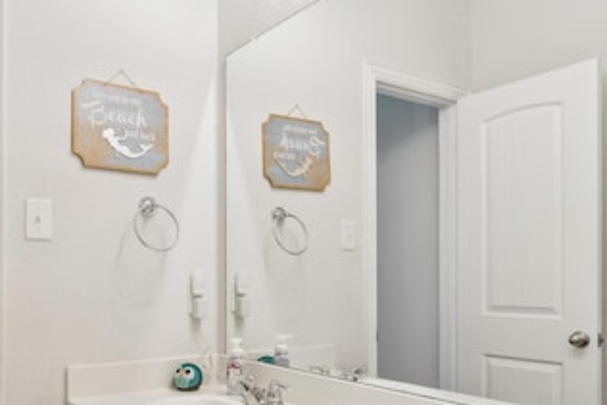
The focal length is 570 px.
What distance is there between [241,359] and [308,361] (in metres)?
0.23

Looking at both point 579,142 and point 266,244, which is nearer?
point 579,142

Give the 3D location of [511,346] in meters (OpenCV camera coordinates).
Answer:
(0.43, 0.31, 1.29)

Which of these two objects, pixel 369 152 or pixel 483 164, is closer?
pixel 483 164

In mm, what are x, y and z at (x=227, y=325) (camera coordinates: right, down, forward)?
(-266, 431, 1935)

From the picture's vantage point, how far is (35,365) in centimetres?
150

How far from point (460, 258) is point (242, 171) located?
833 millimetres

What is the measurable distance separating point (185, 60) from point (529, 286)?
1304 millimetres

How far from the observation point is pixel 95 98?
5.63 ft

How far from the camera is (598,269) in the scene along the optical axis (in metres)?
1.16

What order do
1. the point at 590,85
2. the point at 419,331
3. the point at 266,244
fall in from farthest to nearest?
the point at 266,244
the point at 419,331
the point at 590,85

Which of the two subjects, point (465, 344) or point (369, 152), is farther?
point (369, 152)

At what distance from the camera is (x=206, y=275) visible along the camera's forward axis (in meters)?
1.91

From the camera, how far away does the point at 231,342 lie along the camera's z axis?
1.84m

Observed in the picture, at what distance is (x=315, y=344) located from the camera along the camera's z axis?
5.54ft

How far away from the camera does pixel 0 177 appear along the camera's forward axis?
148 centimetres

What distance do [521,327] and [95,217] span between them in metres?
1.18

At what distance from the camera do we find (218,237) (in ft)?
6.51

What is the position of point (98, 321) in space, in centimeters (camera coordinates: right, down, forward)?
(-64, 37, 165)

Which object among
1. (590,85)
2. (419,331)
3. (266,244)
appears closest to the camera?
(590,85)

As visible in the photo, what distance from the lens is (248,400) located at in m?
1.53

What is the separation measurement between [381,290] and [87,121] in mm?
999

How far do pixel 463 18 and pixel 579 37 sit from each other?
25 cm
